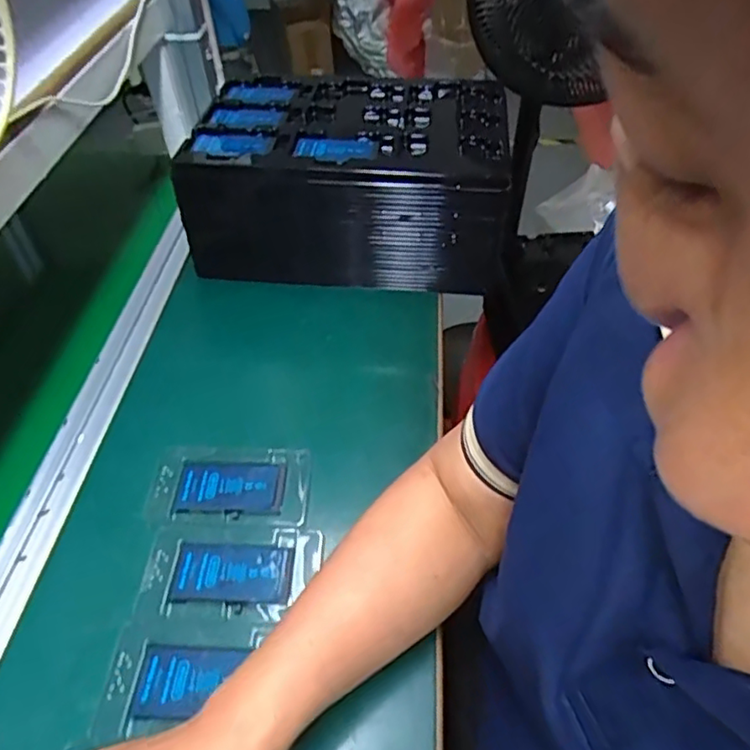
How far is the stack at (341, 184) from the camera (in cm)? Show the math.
Endpoints: (171, 173), (511, 184)
True size ≈ 39.5 cm
Size in the image = √((511 − 171)² + (184 − 173)²) = 340 px
Focal length ≈ 610 px
Distance from the camera = focal length × true size ÷ size in the image = 610 × 39.5 ÷ 340 = 70.9 cm
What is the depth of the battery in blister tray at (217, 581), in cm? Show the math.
Endpoints: (146, 563), (316, 571)
True size ≈ 12.6 cm
Size in the image = √((316 − 146)² + (571 − 563)²) = 170 px
Distance from the camera = focal length × true size ÷ size in the image = 610 × 12.6 ÷ 170 = 45.2 cm
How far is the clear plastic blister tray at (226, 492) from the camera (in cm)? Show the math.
Endpoints: (151, 485), (308, 489)
True size ≈ 12.9 cm
Size in the image = √((308 − 151)² + (489 − 485)²) = 157 px
Distance from the camera = focal length × true size ÷ size in the image = 610 × 12.9 ÷ 157 = 50.1 cm
